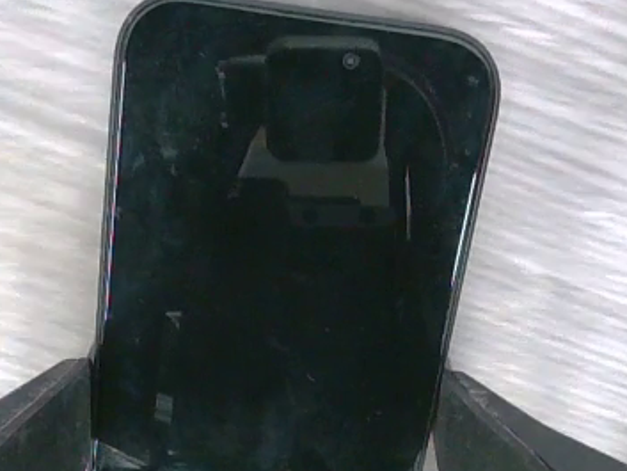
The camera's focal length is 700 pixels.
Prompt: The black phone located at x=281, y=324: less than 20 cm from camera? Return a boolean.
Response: True

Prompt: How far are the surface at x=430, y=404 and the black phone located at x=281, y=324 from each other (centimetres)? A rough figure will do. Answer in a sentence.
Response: The estimated distance from the black phone located at x=281, y=324 to the surface at x=430, y=404 is 4 cm.

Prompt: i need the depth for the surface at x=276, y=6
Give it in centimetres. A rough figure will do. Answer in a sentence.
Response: The range from the camera to the surface at x=276, y=6 is 13 cm.

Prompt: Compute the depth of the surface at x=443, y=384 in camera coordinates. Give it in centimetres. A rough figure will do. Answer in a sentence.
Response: From the lens, the surface at x=443, y=384 is about 14 cm away.

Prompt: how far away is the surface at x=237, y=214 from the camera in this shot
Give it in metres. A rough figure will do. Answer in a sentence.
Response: Looking through the camera, the surface at x=237, y=214 is about 0.13 m away.

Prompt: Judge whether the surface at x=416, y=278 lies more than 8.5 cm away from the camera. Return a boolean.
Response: True

